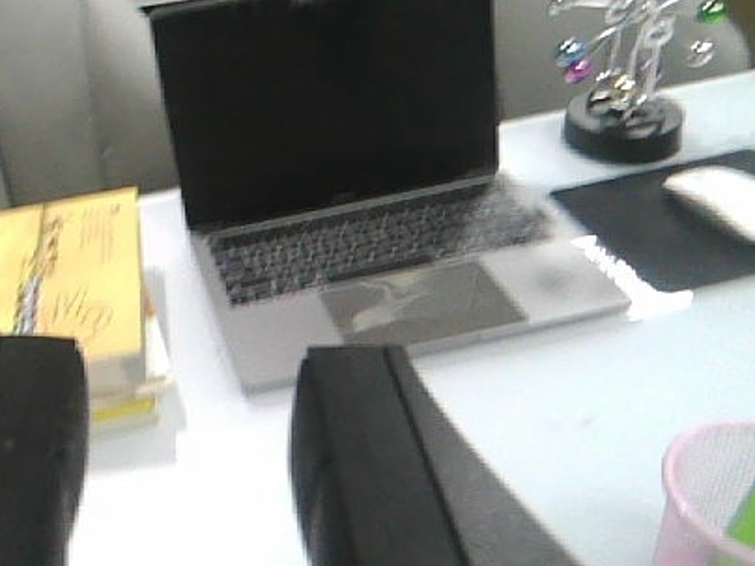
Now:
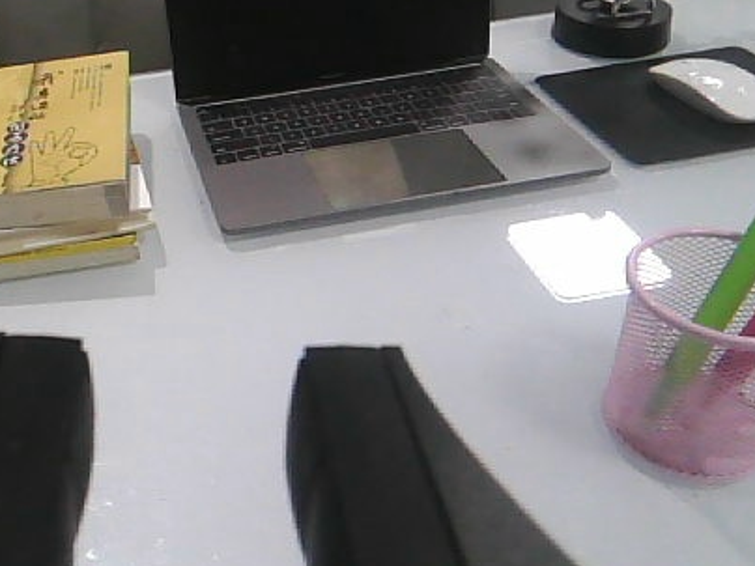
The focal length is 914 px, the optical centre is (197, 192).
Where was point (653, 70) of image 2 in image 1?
[668, 182]
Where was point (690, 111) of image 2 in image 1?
[710, 231]
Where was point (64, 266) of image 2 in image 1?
hidden
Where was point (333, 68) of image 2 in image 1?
[344, 189]
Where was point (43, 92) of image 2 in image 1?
[53, 242]
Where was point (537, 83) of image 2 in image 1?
[551, 197]
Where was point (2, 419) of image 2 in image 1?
on the gripper
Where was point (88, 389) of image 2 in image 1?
on the gripper
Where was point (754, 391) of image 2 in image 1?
out of view
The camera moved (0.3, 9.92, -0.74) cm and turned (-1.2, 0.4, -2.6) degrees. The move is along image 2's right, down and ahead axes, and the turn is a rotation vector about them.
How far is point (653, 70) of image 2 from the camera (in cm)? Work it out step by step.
In image 1: (668, 182)
Lens distortion: small
With the camera's turn undone = (668, 182) rotated by (1.2, -0.4, 2.6) degrees = (660, 184)
Shift in y = 184 - 70 = 114 px
Pixels from centre = 184 - 192 = -8 px
Depth = (focal length × move down - pixels from centre × move ahead) / shift = (914 × 9.92 - (-8) × (-0.74)) / 114 = (9066.88 - 5.92) / 114 = 9060.96 / 114 = 79.5 cm
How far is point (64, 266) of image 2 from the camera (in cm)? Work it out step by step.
In image 1: hidden, so can't triangulate
Estimated depth ≈ 64.7 cm
